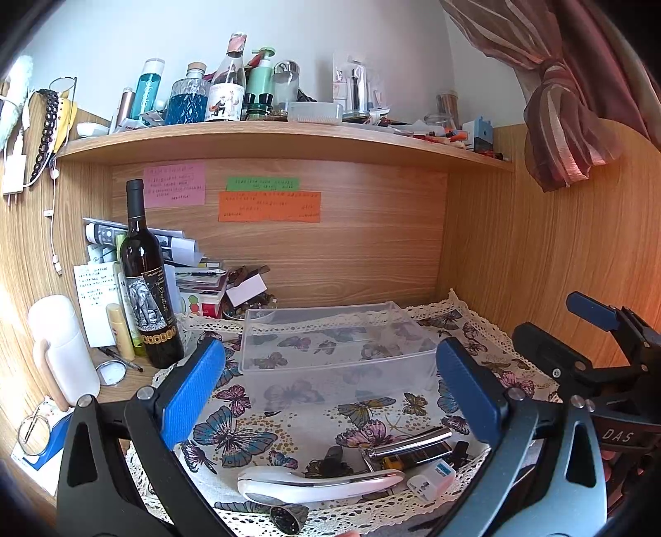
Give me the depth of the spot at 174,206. 43.0 centimeters.
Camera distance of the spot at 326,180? I'd estimate 49.5 centimeters.
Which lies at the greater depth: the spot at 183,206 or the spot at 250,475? The more distant is the spot at 183,206.
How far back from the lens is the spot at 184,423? Roughly 6.3 centimeters from the viewpoint.
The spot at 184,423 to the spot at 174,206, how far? Roughly 48.4 centimeters.
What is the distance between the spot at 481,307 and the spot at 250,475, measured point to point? Looks like 50.3 centimeters.
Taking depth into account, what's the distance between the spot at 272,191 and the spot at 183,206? About 18.6 centimeters, straight-line.
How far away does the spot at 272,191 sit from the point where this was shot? Close to 47.5 centimeters.
